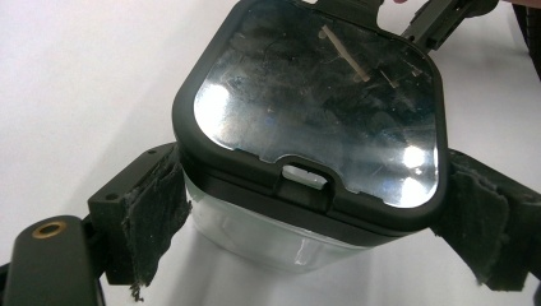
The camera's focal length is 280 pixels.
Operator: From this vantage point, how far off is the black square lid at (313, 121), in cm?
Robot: Around 7.3 centimetres
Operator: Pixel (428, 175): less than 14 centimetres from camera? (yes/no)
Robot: Yes
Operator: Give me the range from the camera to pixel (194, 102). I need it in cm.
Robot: Around 6.5 centimetres
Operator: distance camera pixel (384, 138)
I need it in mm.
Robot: Around 74 millimetres
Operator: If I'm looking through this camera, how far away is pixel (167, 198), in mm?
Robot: Around 82 millimetres
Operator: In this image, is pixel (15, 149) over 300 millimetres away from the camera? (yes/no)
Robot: No
